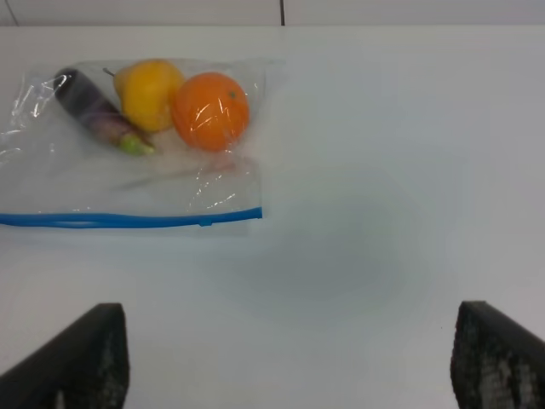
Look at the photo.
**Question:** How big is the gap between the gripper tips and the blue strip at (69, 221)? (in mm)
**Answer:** about 394 millimetres

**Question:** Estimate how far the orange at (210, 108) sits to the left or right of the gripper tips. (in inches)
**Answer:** 2.3 inches to the left

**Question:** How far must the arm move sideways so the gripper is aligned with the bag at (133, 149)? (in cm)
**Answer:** 14.3 centimetres to the left

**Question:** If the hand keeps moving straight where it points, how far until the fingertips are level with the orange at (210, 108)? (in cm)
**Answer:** about 38.4 centimetres

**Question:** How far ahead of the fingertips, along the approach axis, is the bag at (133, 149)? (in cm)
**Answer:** about 41.0 centimetres

